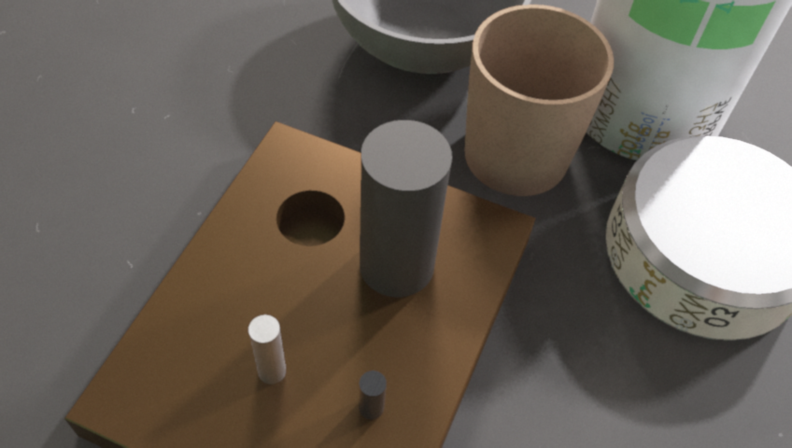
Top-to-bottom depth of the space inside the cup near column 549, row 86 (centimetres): 6
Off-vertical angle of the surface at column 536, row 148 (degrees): 4
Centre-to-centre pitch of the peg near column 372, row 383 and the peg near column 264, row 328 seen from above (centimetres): 4
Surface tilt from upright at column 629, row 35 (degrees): 0
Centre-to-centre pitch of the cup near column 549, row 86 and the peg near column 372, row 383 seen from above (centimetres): 15
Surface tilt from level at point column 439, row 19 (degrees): 0
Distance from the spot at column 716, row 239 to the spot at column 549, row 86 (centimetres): 11
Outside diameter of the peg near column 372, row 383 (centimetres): 1
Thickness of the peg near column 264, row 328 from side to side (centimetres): 1
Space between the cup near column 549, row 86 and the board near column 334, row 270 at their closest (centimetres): 2
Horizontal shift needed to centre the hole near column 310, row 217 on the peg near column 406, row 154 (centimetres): 4
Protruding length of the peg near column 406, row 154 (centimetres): 7
